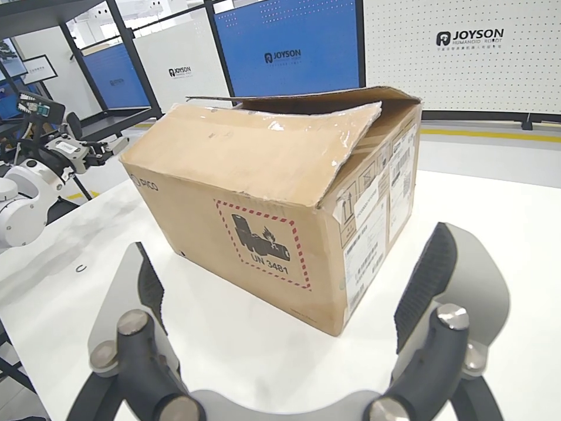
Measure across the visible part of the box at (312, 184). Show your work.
Real size ≈ 34.5 cm
Edges: (171, 108), (399, 231)
Apparent size = sqrt((399 - 171)^2 + (231 - 108)^2) = 259 px
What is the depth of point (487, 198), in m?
0.430
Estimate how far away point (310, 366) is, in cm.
28.2
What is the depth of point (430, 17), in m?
1.894
